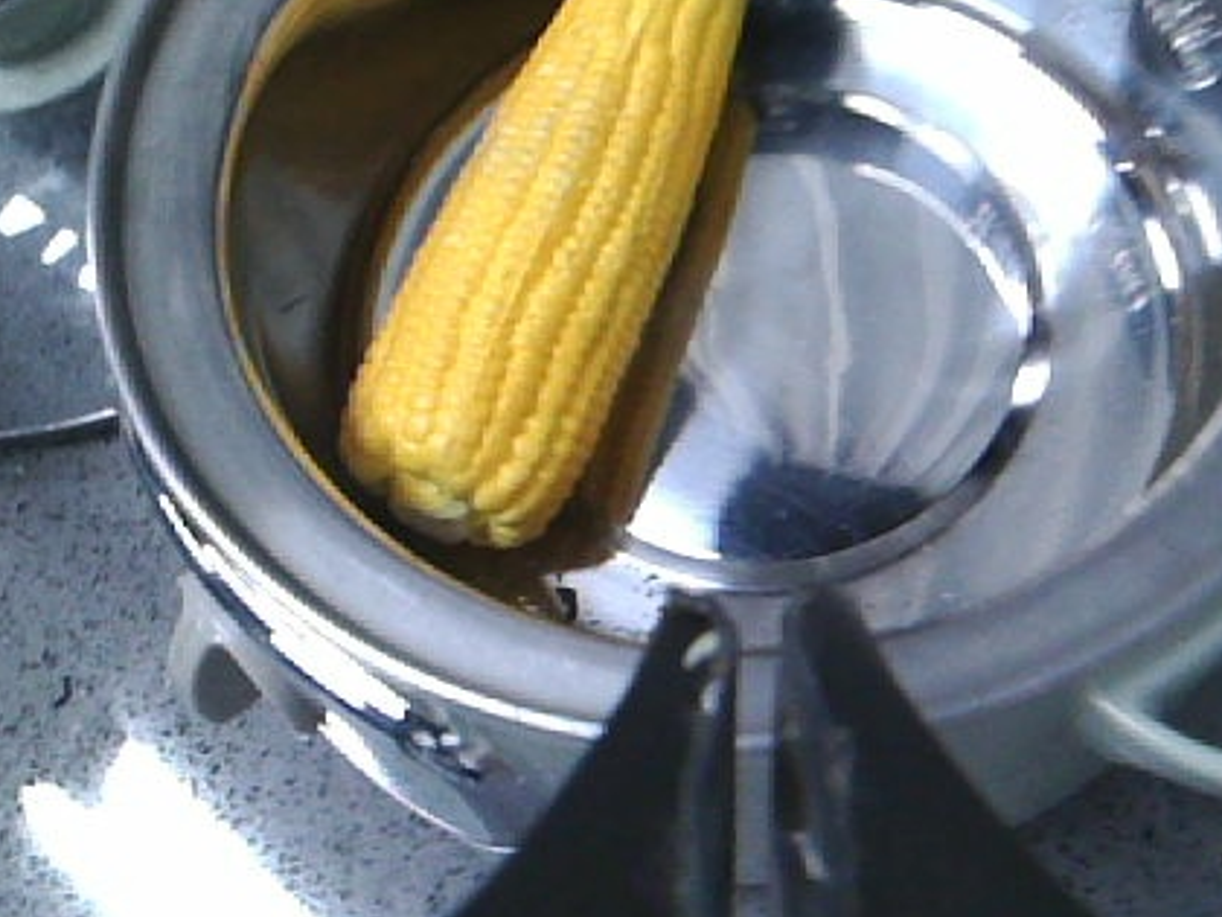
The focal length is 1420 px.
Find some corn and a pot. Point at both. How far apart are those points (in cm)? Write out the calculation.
Corn: at (481, 400), depth ≈ 27.3 cm
Pot: at (1043, 327), depth ≈ 32.9 cm
Difference in the image plane ≈ 12.0 cm
Depth difference = 32.9 - 27.3 = 5.6 cm
Straight-line distance = √(difference in the image plane² + depth difference²) = √(12.0² + 5.6²) = 13.2 cm
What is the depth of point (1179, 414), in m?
0.279
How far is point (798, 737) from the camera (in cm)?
9.1
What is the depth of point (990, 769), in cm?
23.2
